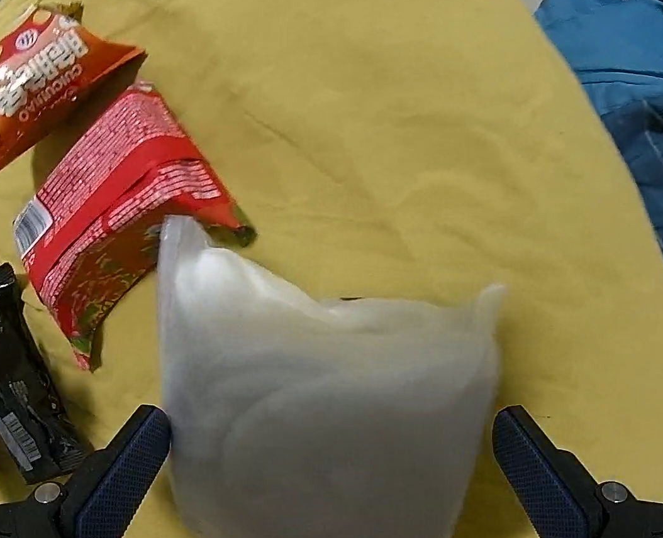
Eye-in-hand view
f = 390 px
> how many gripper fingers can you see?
two
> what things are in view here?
a white pouch, a red packet, an orange-red packet, a black packet, yellow cloth, blue fabric and gripper fingers
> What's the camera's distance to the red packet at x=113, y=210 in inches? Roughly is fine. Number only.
5
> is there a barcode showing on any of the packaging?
yes, there's a barcode showing.
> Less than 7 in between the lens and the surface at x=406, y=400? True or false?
True.
